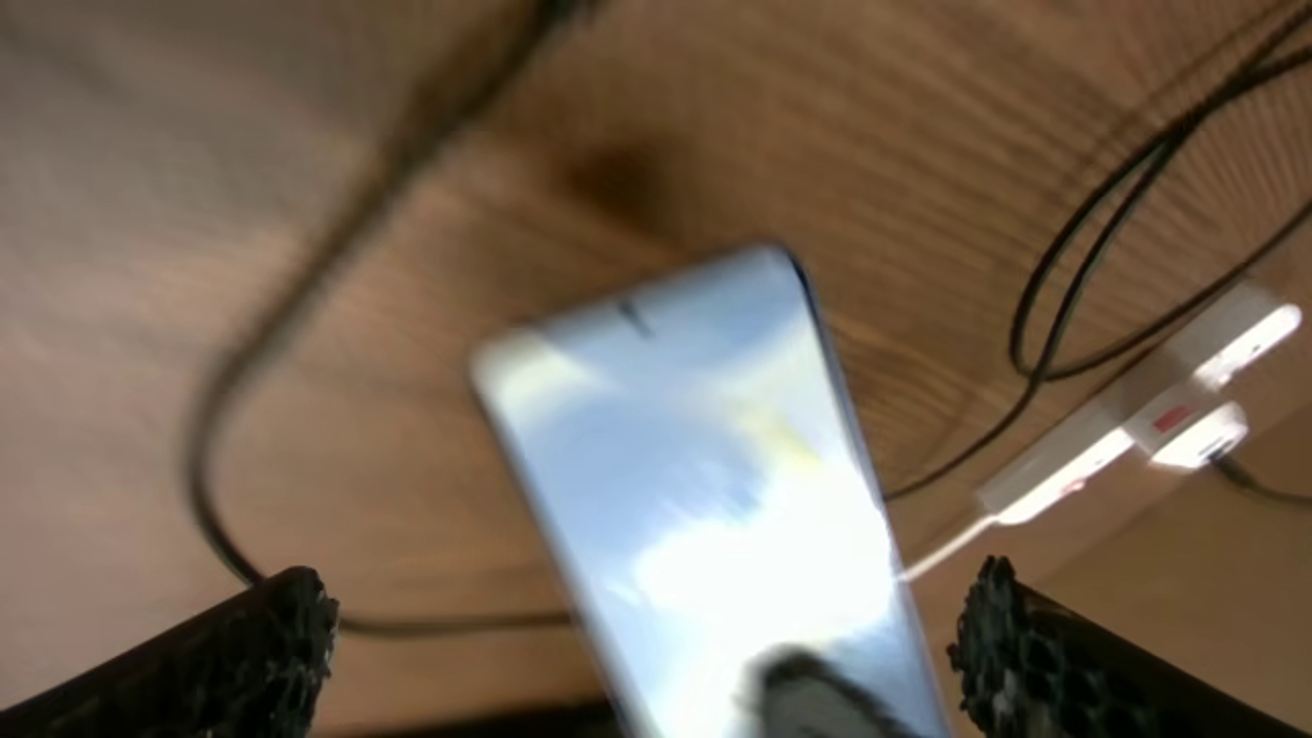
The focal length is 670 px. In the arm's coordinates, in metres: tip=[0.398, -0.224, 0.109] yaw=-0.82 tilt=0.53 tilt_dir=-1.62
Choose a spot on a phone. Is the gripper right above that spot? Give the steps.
Phone: at (667, 400)
Where the gripper would land: (482, 189)
Gap right in the image ≈ 0.023 m
Gap up in the image ≈ -0.017 m
Image right, in the arm's axes = (cos(yaw), sin(yaw)) = (cos(-0.82), sin(-0.82)) = (0.682, -0.731)
Image up, in the arm's axes = (-sin(yaw), cos(yaw)) = (0.731, 0.682)
Move = gap right × image right + gap up × image up = 0.023 × (0.682, -0.731) + (-0.017) × (0.731, 0.682) = (0.003, -0.028) m
Goal = tip + move = (0.398, -0.224) + (0.003, -0.028) = (0.401, -0.252) m
Distance to move = √(0.003² + (-0.028)²) = 0.028 m
Lined up (within 0.02 m)? 0.028 ≥ 0.02, so no
